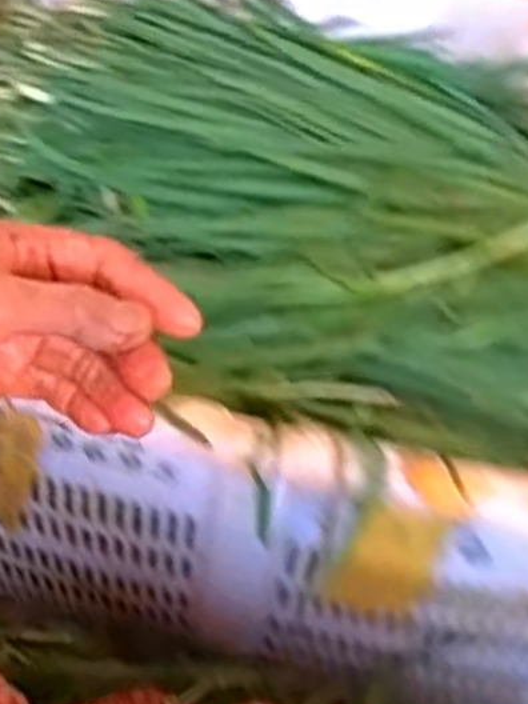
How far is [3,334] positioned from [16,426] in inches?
10.25

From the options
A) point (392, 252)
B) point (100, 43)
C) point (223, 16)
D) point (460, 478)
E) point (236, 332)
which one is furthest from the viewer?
point (223, 16)

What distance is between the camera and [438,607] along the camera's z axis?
64.4 centimetres

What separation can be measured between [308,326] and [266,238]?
0.300ft

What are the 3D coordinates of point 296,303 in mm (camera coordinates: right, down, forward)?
(20, -32, 666)

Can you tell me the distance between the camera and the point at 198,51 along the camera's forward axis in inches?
30.98

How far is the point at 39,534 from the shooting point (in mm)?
688

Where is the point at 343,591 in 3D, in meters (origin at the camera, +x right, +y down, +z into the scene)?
(0.046, 0.143, 0.649)

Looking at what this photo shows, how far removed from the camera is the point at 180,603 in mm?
725

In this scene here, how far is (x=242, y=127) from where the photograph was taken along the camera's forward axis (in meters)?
0.730

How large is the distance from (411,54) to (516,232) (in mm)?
240

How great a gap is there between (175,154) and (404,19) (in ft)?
0.886

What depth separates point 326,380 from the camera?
2.051 ft

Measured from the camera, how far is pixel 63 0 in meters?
0.867

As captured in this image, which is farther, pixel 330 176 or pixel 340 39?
pixel 340 39

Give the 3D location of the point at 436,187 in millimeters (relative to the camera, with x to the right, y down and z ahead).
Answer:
(121, -117, 738)

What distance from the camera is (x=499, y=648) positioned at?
0.671 metres

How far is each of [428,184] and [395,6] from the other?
0.211 m

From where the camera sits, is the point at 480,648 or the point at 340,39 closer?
the point at 480,648

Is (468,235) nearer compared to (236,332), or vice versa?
(236,332)

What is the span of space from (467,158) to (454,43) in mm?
135

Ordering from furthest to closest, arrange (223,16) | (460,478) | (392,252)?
(223,16), (392,252), (460,478)

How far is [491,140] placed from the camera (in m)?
0.812
